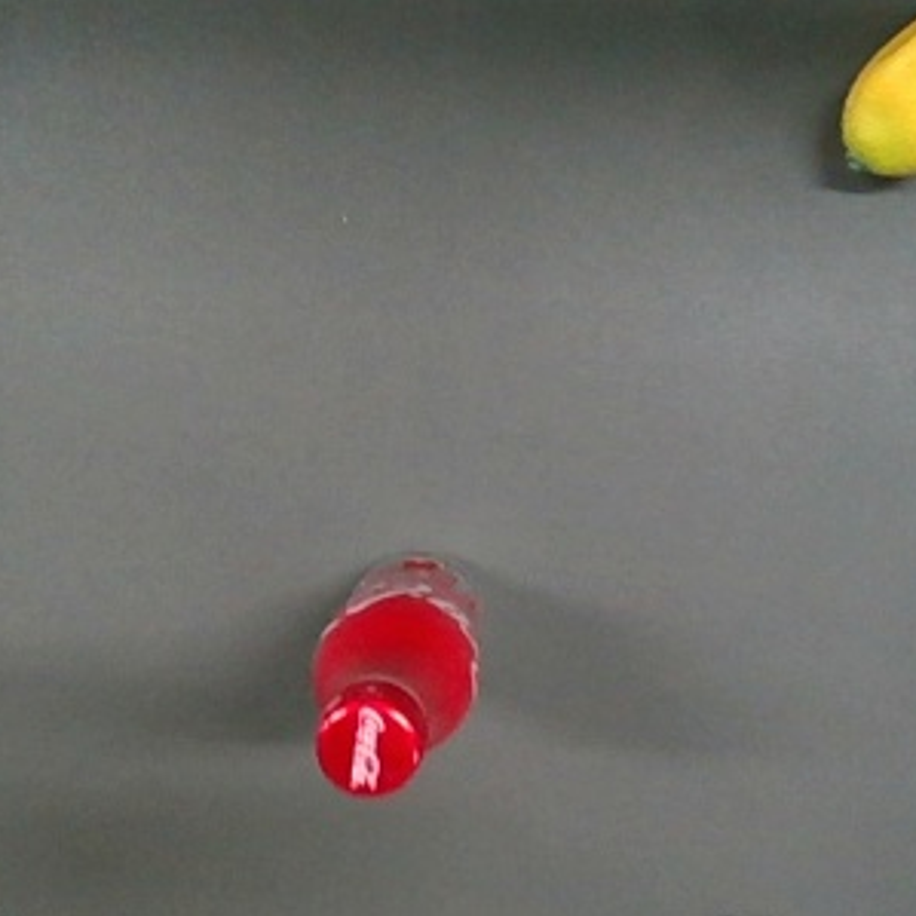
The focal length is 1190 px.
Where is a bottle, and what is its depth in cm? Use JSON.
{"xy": [396, 666], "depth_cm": 33.2}
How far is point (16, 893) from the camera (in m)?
0.498
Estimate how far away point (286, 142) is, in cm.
45.9
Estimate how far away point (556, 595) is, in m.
0.477
